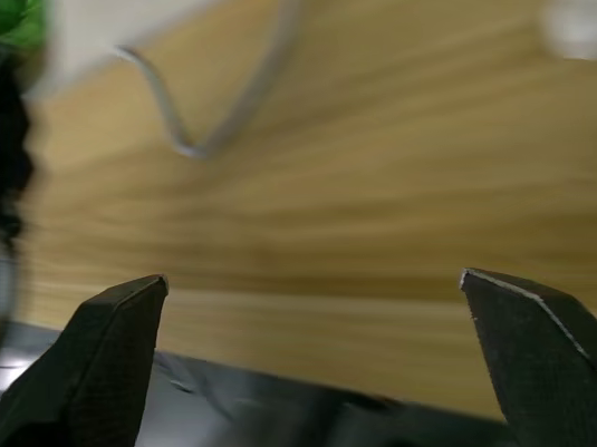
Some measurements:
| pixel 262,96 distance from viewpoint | 33 centimetres |
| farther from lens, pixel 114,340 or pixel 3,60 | pixel 3,60 |
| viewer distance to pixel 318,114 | 30 centimetres |
